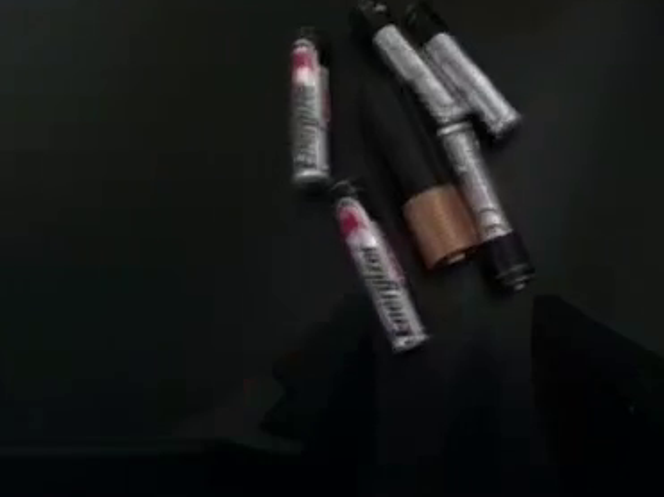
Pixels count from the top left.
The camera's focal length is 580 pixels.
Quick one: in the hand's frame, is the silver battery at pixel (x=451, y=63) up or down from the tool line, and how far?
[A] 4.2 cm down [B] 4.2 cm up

[B] 4.2 cm up

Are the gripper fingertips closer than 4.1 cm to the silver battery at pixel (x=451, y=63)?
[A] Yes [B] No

[B] No

